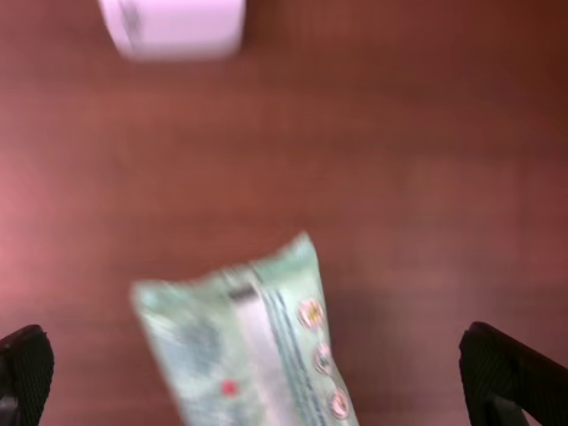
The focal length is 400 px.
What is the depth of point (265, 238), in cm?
28.4
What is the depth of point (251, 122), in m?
0.296
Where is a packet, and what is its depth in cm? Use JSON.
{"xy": [235, 324], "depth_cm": 16.7}
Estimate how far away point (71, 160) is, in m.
0.273
